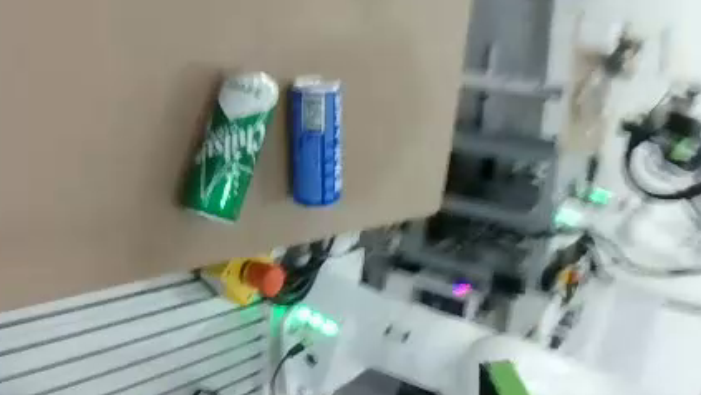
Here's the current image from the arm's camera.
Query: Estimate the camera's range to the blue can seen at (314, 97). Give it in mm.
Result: 594 mm
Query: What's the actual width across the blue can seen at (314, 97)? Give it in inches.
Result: 2.0 in
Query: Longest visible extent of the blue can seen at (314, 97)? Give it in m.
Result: 0.134 m
